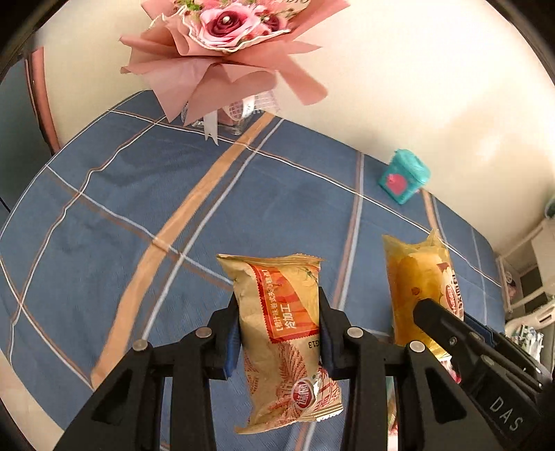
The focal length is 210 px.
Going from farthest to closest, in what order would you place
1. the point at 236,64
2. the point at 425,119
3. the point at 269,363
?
the point at 425,119
the point at 236,64
the point at 269,363

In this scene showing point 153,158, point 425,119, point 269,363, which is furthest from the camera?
point 425,119

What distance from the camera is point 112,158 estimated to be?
276 millimetres

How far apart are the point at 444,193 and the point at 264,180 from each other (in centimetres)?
48.9

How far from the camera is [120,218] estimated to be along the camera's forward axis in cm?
23.0

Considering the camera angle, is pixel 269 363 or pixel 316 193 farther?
pixel 316 193

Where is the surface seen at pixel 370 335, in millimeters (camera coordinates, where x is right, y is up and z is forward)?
(37, -38, 72)

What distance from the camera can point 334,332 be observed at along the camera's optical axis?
0.259 feet

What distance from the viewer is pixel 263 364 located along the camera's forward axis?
0.269ft

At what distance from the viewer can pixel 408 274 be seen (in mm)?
117

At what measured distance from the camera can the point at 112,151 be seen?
28.4cm

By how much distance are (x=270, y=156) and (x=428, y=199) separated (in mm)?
407

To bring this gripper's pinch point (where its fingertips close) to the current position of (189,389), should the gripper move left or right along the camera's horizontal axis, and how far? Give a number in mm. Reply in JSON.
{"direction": "left", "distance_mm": 26}

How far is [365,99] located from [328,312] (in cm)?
44.5

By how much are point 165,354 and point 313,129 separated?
0.50 meters

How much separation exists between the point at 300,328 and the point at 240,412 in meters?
0.17

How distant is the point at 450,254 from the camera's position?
35.0 cm

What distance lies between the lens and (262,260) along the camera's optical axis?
0.10 m

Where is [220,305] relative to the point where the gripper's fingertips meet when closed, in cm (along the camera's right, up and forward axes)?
(-6.0, -3.8, 8.6)

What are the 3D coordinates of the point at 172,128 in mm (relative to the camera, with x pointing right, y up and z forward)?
(-206, 218, 345)

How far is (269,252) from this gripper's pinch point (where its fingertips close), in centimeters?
13.2

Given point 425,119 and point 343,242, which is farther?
point 425,119

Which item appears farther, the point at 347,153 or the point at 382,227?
the point at 347,153

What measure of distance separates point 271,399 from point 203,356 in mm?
40

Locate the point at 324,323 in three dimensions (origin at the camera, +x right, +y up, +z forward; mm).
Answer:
(21, -37, 85)

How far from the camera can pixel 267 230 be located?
277 mm

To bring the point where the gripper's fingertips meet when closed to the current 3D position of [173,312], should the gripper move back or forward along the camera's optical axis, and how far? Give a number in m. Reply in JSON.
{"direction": "forward", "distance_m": 0.067}
